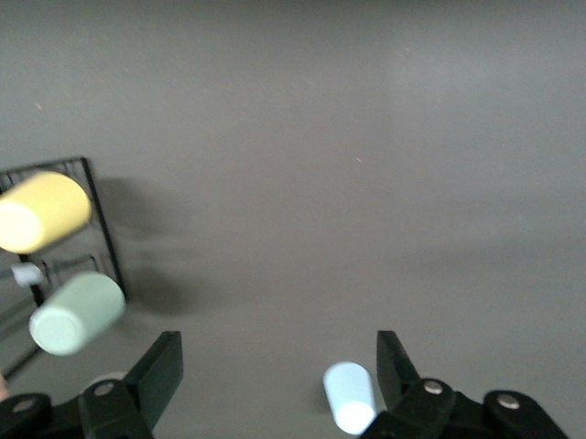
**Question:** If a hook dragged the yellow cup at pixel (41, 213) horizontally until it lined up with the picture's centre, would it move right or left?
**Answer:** right

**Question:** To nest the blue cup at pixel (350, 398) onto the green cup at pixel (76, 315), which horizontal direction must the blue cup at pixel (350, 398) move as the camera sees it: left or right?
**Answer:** left

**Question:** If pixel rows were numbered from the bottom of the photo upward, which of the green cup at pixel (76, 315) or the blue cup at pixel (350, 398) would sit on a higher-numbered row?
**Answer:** the green cup

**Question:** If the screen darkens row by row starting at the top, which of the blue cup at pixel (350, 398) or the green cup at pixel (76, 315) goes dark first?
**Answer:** the green cup

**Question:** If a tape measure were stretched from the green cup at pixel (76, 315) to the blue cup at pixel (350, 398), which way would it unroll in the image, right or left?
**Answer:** right

